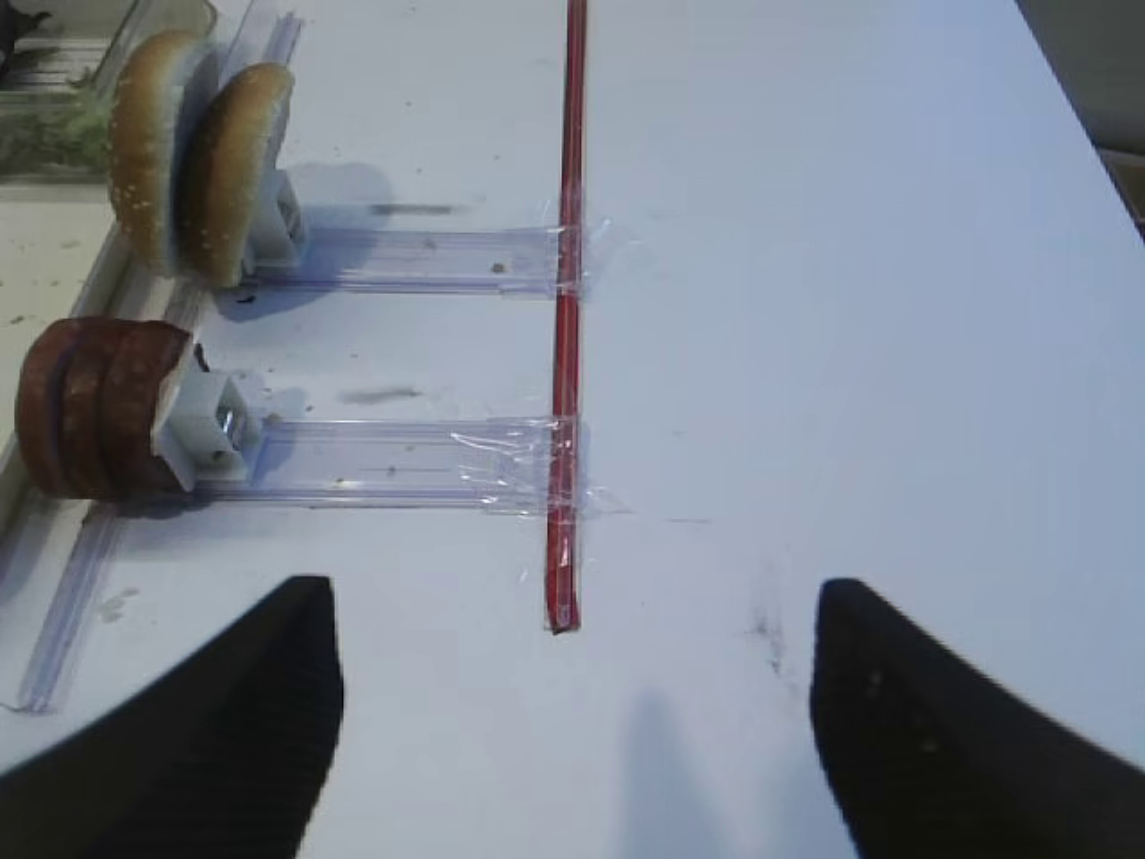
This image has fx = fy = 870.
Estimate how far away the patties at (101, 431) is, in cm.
29.6
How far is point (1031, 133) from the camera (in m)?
0.461
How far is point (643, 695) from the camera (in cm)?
28.5
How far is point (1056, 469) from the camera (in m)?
0.338
